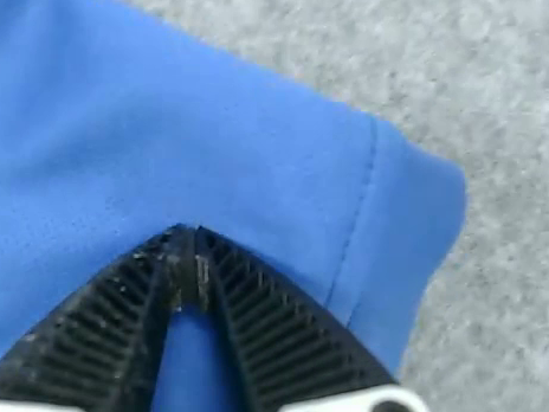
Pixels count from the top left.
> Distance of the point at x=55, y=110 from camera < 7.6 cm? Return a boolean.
False
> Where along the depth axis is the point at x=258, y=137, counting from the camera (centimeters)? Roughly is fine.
13 cm.
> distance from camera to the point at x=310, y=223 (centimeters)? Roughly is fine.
13 cm.
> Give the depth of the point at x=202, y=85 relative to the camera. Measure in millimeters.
122 mm.
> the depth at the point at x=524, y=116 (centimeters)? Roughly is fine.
15 cm.
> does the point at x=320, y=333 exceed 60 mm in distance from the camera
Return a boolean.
True
